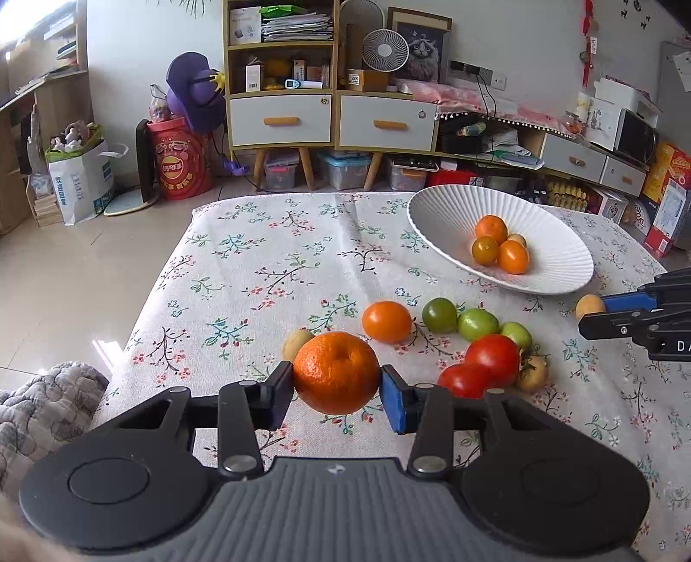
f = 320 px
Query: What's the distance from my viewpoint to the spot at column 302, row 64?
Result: 993 mm
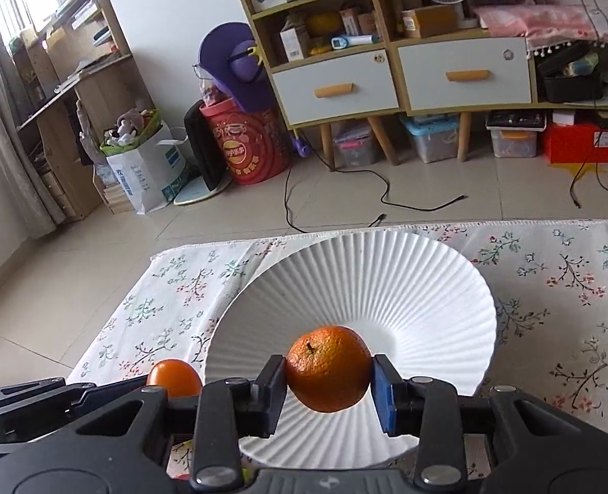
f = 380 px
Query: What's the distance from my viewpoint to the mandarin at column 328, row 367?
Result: 123 mm
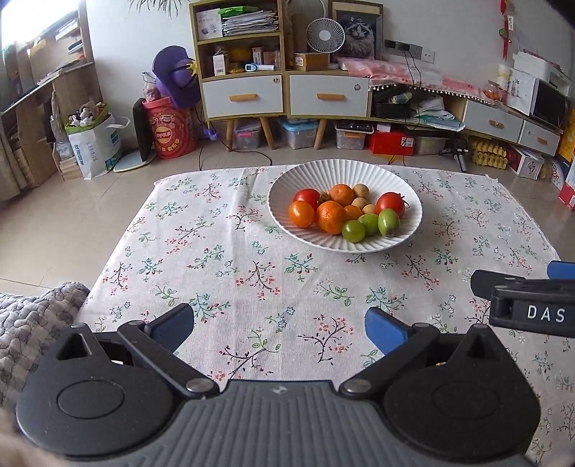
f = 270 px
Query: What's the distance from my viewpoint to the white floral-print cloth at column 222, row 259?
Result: 338 mm
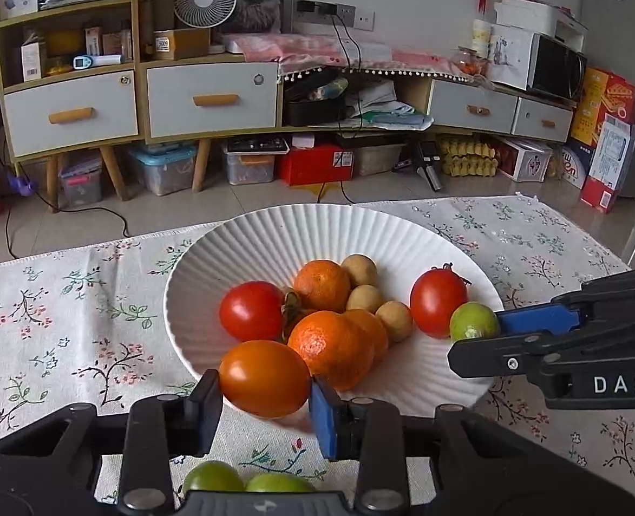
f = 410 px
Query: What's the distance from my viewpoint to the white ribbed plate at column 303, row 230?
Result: 315 mm
